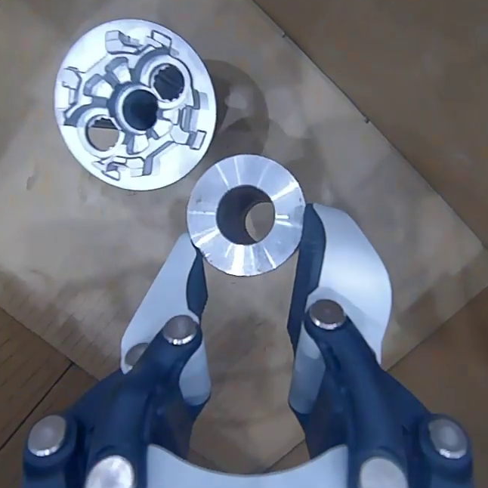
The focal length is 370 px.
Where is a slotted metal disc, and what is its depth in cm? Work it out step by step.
Pixel: (132, 121)
Opposite edges: (135, 19), (135, 189)
Size in the image = 189 - 19 = 170 px
Real size ~ 6.0 cm
Distance = focal length * real size / size in the image = 370 * 6.0 / 170 = 13.1 cm
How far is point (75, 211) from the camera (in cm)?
20.0
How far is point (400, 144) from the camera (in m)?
0.173
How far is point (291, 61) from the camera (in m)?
0.178
